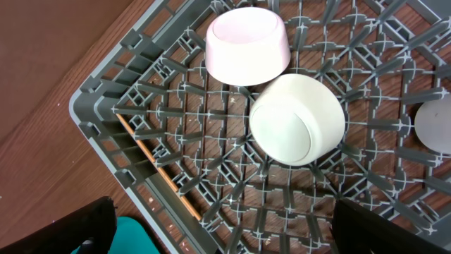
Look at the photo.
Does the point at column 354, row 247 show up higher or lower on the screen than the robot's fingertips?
lower
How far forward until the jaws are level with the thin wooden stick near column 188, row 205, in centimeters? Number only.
22.2
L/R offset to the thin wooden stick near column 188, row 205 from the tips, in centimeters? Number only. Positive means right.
-6.0
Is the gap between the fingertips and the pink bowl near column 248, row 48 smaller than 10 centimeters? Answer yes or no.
no
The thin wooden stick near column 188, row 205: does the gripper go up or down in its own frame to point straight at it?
down
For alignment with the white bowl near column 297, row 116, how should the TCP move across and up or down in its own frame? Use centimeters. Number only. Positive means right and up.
7.9, -2.2
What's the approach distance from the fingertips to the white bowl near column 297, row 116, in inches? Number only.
6.3
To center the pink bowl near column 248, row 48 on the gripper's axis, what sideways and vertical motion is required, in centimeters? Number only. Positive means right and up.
2.7, 4.3
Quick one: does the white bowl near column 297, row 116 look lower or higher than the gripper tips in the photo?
higher
